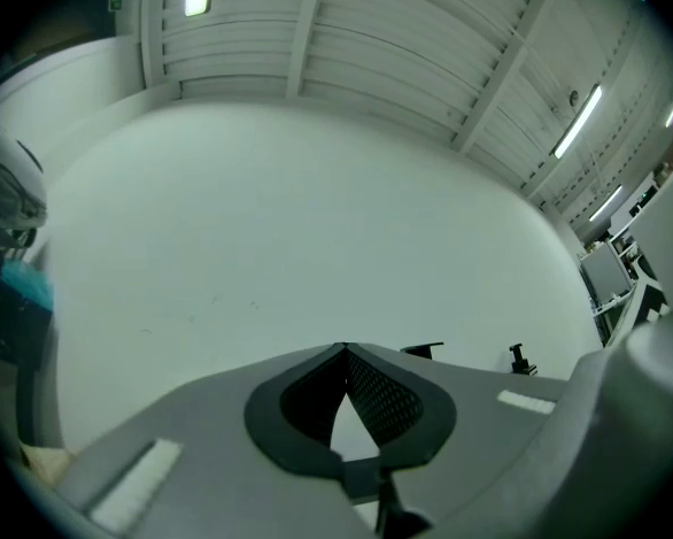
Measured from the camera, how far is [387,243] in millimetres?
441

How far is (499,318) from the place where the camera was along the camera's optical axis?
394 millimetres

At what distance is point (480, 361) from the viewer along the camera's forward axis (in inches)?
12.43

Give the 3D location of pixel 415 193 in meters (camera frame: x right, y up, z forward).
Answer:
(0.322, 0.311, 0.632)

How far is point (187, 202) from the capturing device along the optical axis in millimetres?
371

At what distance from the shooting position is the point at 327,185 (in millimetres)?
519

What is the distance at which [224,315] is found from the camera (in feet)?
0.888

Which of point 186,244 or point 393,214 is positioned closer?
point 186,244

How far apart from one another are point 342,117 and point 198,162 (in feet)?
3.723

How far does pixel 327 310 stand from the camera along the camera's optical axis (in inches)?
12.47

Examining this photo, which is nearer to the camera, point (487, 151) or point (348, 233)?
point (348, 233)

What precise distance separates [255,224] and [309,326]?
265mm

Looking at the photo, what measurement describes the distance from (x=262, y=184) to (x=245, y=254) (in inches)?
9.92

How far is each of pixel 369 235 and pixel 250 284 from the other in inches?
11.95

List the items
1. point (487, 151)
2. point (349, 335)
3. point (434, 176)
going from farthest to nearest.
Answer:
point (487, 151) → point (434, 176) → point (349, 335)

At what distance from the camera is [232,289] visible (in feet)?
0.977

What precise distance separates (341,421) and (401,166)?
38.85 inches

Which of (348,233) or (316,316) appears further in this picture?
(348,233)

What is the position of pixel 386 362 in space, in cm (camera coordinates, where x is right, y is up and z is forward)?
(2.3, -4.4, 7.5)

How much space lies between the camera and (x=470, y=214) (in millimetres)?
688

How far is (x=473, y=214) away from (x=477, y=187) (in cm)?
56.1

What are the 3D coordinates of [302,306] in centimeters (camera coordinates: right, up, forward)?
(-6.2, -6.7, 31.2)

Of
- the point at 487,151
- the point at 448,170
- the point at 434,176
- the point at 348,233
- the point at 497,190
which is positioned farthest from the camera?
the point at 487,151
